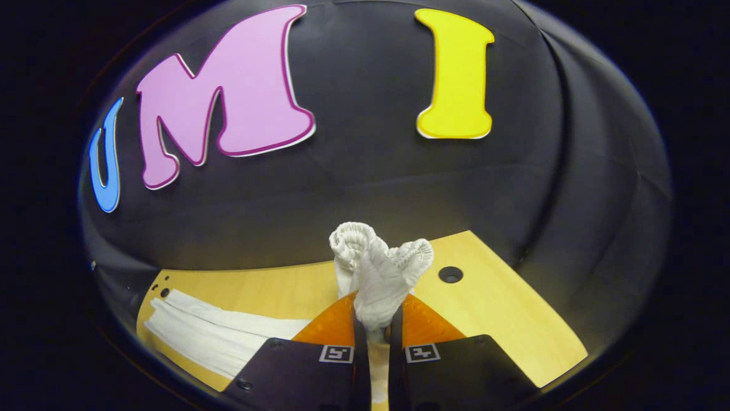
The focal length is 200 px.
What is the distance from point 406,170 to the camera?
0.339 m

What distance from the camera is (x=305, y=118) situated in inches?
9.67

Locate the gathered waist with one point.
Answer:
[381,269]

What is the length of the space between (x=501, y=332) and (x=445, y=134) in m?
0.407

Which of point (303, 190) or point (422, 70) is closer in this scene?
point (422, 70)

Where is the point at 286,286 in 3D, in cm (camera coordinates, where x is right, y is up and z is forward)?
(-18.7, -21.4, 41.0)

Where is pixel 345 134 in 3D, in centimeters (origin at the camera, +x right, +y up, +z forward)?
(-3.0, 11.8, 27.5)

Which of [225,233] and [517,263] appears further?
[517,263]

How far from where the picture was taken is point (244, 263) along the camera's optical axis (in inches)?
16.61

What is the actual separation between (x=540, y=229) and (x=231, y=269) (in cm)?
90.7

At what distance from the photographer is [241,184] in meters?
0.287

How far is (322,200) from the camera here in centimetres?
34.4

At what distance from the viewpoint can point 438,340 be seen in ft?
0.225

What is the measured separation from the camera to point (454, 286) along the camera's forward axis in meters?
0.350

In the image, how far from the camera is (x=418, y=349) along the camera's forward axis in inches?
2.43

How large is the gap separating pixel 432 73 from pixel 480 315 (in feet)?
1.538

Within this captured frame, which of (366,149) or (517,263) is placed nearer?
(366,149)

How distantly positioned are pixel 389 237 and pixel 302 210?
0.213 m
